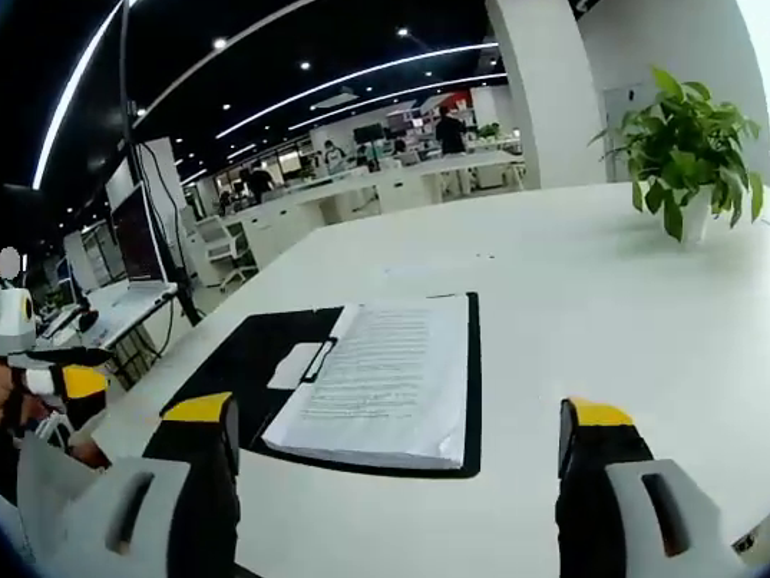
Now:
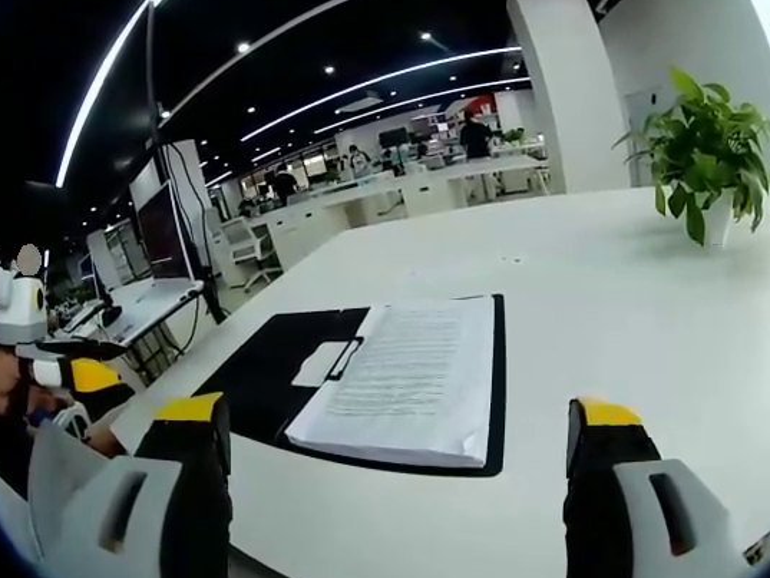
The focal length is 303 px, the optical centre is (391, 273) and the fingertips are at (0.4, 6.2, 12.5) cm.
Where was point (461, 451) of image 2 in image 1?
[438, 453]
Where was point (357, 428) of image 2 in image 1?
[333, 431]
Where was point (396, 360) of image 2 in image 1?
[371, 361]
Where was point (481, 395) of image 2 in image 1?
[456, 395]
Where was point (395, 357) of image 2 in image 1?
[369, 358]
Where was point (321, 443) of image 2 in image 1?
[298, 447]
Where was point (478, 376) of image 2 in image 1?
[453, 376]
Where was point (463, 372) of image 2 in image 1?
[439, 372]
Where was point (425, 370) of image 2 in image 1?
[400, 371]
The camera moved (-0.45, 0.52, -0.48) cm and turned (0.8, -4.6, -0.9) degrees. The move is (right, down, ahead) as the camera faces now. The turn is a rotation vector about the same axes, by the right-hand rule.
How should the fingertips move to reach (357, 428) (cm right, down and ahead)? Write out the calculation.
In image 1: (333, 431)
Lens distortion: too large to triangulate
Depth by eye: about 28.4 cm
Right of the camera: about -3.6 cm
Down from the camera: about 16.1 cm
From the fingertips = (right, down, depth) - fingertips = (-3.6, 16.1, 28.4) - (0.4, 6.2, 12.5) = (-4.0, 9.9, 15.9) cm
Between the fingers? no
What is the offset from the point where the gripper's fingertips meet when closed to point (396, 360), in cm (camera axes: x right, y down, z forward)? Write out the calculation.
In image 1: (371, 361)
Lens distortion: small
Without the rotation = (371, 361) rotated by (-0.8, 4.6, 0.9) degrees = (394, 365)
Parallax in y = 365 - 360 = 5 px, too small to triangulate
Depth by eye: about 38.1 cm
Right of the camera: about 0.6 cm
Down from the camera: about 11.3 cm
From the fingertips = (right, down, depth) - fingertips = (0.6, 11.3, 38.1) - (0.4, 6.2, 12.5) = (0.2, 5.1, 25.6) cm
Between the fingers? no
